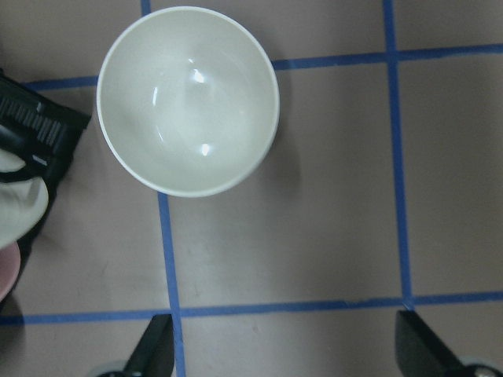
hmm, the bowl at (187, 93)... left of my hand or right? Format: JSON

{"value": "left"}

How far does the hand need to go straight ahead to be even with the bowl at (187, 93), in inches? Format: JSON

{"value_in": 8.9}

